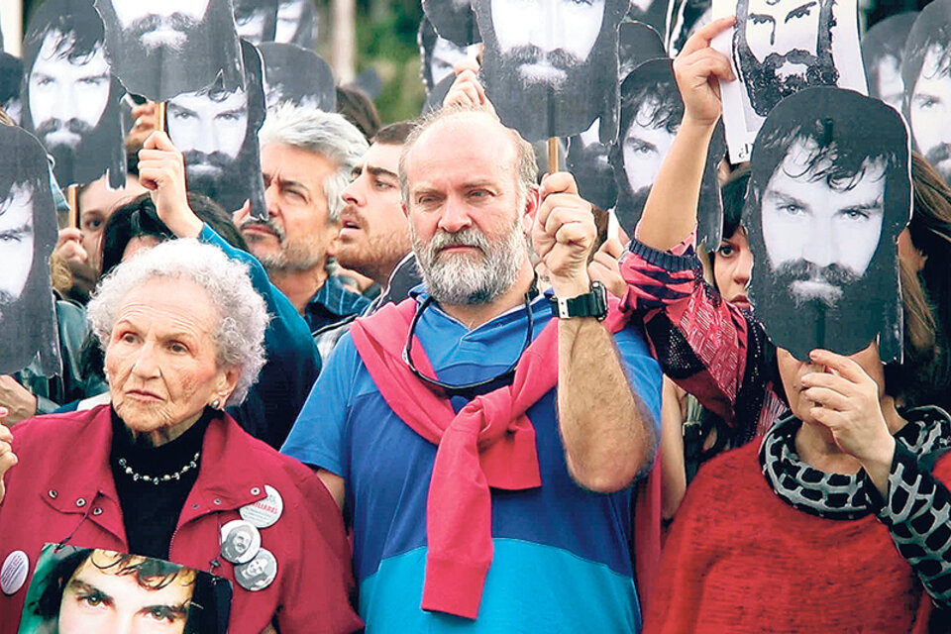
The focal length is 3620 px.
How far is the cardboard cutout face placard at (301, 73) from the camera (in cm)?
1153.9
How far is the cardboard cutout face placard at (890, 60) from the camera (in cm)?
1118.0
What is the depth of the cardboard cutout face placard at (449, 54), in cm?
1192.2
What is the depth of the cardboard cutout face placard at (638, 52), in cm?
1018.0
